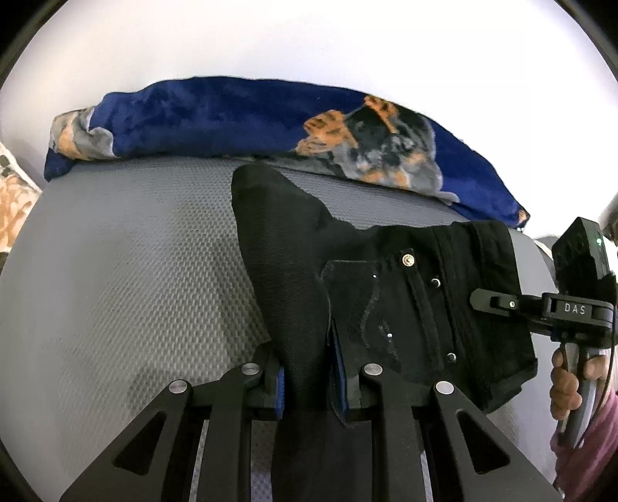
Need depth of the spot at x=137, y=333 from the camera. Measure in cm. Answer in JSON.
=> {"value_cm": 15.0}
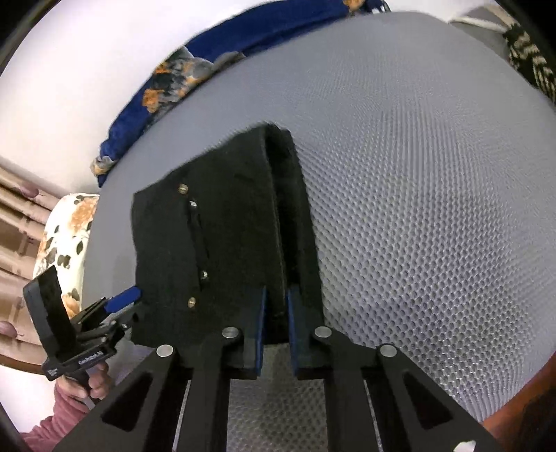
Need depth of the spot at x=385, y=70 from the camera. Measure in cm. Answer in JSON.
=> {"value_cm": 18.7}
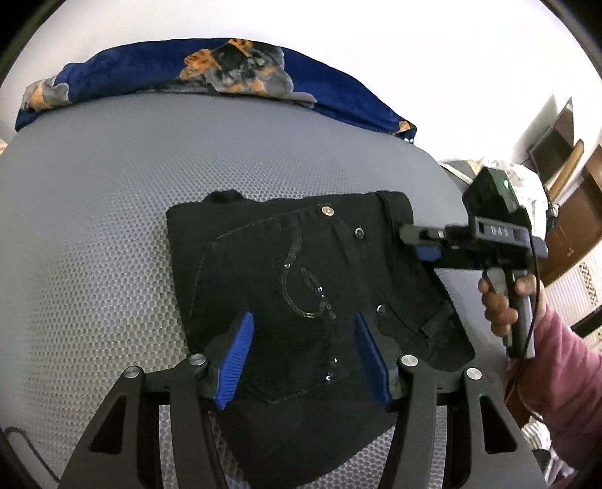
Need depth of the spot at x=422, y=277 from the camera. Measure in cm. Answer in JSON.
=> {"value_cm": 21.8}
